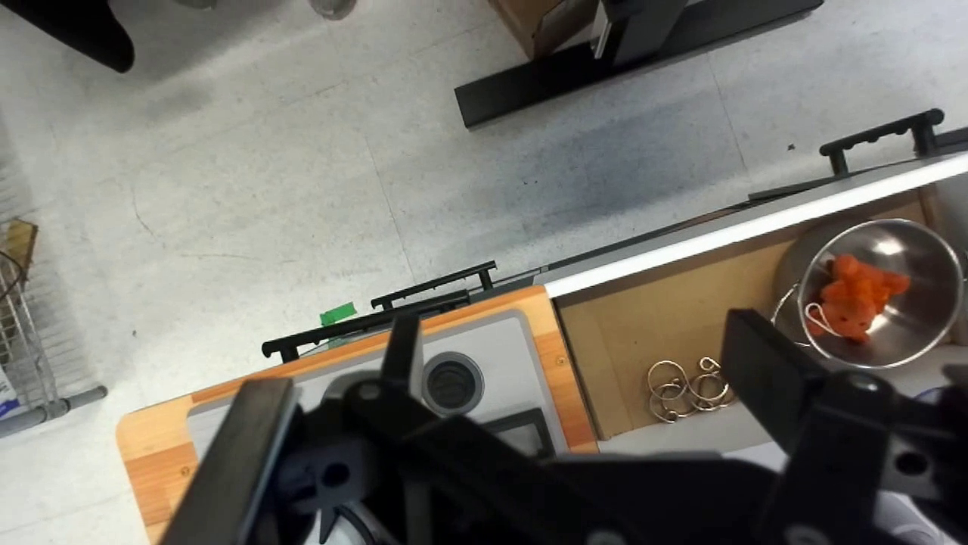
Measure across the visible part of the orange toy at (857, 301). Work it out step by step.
True size ≈ 6.0 cm
Edges: (842, 335), (874, 266)
Size in pixels = sqrt((874 - 842)^2 + (335 - 266)^2) = 76 px
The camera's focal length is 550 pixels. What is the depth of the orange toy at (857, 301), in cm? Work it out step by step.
Distance from the camera = focal length * true size / size in pixels = 550 * 6.0 / 76 = 43.4 cm
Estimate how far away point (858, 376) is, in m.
0.117
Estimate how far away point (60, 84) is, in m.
1.089
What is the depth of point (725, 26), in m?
0.914
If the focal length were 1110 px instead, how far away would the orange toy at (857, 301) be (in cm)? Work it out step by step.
Distance from the camera = focal length * true size / size in pixels = 1110 * 6.0 / 76 = 87.6 cm
